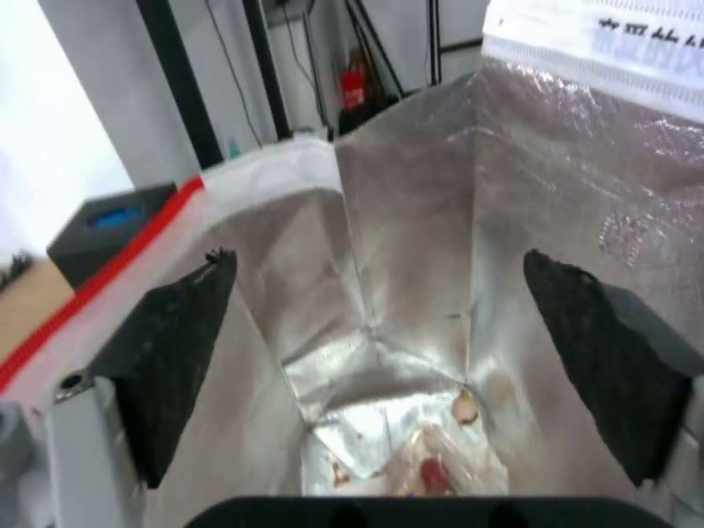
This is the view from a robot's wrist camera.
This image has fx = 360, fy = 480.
The direct distance between the surface at [66, 83] and the surface at [452, 31] works out to 248.0 cm.
Relative to the camera, the surface at [56, 34] sits at a depth of 56.3 cm.
A string stretched from the surface at [56, 34] to the surface at [391, 46] would measure 231.7 cm.
As the crow flies, the surface at [58, 191] to the surface at [180, 149] is 24.4 cm.
Judging by eye, the surface at [180, 149] is 84.3 cm from the camera.
Measured from the camera, the surface at [452, 31] is 252.3 cm away.
The z-distance from the camera to the surface at [75, 341] is 16.1 cm.
